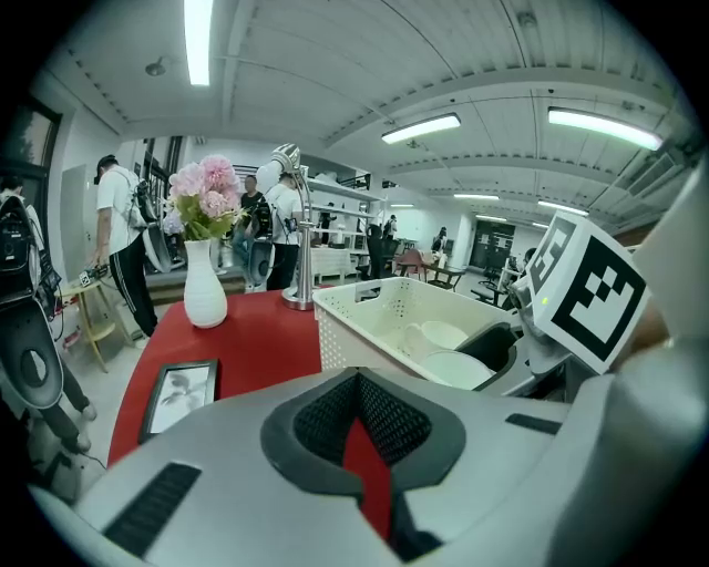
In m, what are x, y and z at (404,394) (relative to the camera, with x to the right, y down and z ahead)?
(0.022, 0.049, 0.066)

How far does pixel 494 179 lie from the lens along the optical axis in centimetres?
275.7

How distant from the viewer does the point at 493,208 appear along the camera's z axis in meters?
4.289

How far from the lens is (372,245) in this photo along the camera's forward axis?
1.992 metres

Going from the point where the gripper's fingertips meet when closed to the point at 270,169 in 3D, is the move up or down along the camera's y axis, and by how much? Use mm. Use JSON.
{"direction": "up", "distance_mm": 297}

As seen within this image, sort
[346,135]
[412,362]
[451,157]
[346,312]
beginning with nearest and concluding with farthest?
[412,362] → [346,312] → [346,135] → [451,157]

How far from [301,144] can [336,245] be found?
2.312 m

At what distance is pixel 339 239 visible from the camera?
231.4cm

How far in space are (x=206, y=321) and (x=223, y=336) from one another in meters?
0.056

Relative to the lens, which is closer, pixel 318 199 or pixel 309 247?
pixel 309 247

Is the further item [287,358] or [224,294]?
[224,294]

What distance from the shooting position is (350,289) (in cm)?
27.7

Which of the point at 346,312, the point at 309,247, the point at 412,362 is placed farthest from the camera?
the point at 309,247

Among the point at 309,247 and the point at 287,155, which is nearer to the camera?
the point at 287,155

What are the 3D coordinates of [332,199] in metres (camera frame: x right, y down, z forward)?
(-0.499, -1.982, 3.550)

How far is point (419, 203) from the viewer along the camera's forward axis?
4689mm

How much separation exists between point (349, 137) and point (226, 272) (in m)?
3.202

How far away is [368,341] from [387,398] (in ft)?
0.254

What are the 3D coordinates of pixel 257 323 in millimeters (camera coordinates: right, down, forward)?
(-238, 92, 372)

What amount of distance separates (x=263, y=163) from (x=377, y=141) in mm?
3476

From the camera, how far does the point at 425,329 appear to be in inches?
10.02

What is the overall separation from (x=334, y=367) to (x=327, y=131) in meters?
3.639

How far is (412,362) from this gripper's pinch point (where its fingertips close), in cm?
3.7

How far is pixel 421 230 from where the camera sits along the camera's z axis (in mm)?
4860

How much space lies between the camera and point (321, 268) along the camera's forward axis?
2188 millimetres

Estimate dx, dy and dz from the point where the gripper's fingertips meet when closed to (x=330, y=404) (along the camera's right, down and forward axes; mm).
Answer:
(-20, 5, -37)

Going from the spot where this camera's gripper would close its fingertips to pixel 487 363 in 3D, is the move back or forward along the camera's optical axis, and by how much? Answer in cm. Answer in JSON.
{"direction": "forward", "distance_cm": 5.2}
